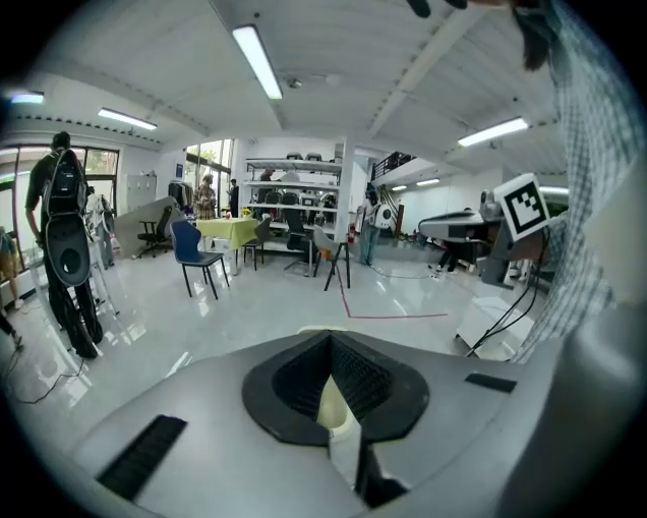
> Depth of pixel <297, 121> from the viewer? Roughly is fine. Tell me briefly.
Estimated at 2.5 meters.
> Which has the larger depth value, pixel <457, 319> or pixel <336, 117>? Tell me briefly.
It would be pixel <336, 117>.
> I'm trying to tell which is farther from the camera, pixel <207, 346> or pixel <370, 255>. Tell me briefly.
Pixel <370, 255> sits farther back.
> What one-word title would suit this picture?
Workshop
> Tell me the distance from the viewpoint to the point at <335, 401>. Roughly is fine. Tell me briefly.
Roughly 0.5 meters.
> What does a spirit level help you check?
Whether a surface is level
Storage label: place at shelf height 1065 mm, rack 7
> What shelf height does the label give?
The label gives a shelf height of 1065 mm.
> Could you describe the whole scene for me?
This is a wide fisheye view of a bright indoor space with a glossy pale floor, white walls and strip lights on the ceiling. A gripper with dark jaws fills the foreground, while chairs, a table with a yellow-green cloth and loaded shelves stand further back. A person in dark clothes with a backpack is on the left, and someone in a checked shirt is close by on the right.
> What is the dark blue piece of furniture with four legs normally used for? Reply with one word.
Sitting
